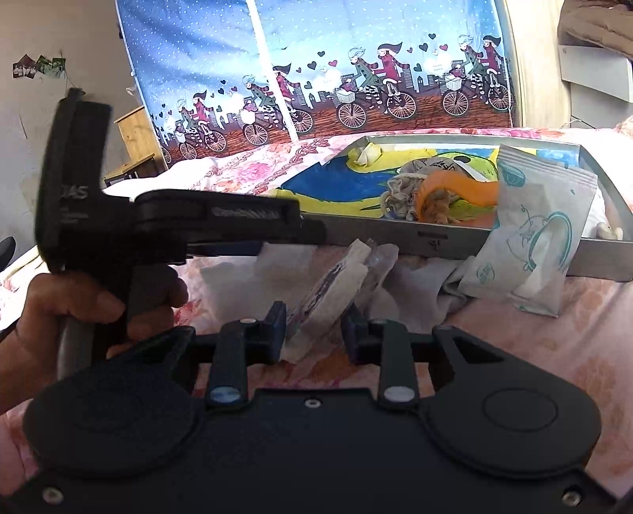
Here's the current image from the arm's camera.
Query: Depth check: which is nearer the camera, the surface at column 466, row 66 or the surface at column 246, row 280?
Result: The surface at column 246, row 280.
Query: Looking at this photo, what's the depth of the surface at column 359, row 31?
Result: ~75.3 centimeters.
Query: please estimate depth for the surface at column 312, row 275
Result: ~24.5 centimeters.
Query: From where the camera stands, is the surface at column 210, row 23 or the surface at column 547, row 97 closer?
Result: The surface at column 547, row 97.
Query: what is distance of the surface at column 515, row 114 to the camera
Result: ~78.5 centimeters.
Query: Estimate, in the real 3D scene, the distance from the surface at column 246, row 280 to the surface at column 547, row 97.
Result: ~111.9 centimeters.
